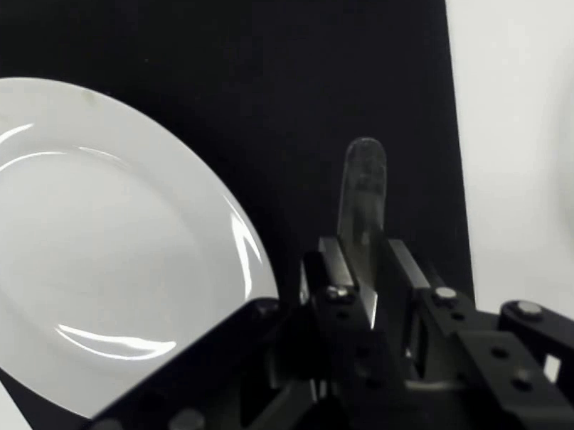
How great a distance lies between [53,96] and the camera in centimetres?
23.0

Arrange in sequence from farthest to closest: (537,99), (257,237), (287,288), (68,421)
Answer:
(68,421)
(287,288)
(257,237)
(537,99)

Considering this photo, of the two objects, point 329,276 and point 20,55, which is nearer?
point 329,276

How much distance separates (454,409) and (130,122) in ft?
0.62

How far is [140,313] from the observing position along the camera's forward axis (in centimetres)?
30.6

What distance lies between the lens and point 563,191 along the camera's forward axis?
0.720 ft

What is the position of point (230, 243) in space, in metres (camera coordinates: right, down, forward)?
(-0.031, 0.015, 0.262)

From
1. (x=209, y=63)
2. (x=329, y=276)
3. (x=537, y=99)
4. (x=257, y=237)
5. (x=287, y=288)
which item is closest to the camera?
(x=329, y=276)

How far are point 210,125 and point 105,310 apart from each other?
0.497 feet

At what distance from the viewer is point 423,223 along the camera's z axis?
241 mm

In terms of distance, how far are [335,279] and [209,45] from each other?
5.37 inches

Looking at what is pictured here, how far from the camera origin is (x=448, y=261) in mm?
248

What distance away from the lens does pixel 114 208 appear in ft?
0.89

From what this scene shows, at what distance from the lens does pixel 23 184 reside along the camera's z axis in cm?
27.7

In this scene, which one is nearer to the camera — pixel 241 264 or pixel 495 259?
pixel 495 259

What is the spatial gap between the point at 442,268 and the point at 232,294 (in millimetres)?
115

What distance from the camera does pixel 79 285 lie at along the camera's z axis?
1.007 ft

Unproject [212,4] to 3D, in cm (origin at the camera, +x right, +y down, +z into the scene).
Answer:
(-3.3, -9.2, 21.1)

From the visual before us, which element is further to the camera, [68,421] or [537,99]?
[68,421]

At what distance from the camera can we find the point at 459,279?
252 millimetres

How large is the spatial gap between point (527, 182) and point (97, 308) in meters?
0.26

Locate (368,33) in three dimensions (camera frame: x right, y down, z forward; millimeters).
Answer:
(34, -76, 204)
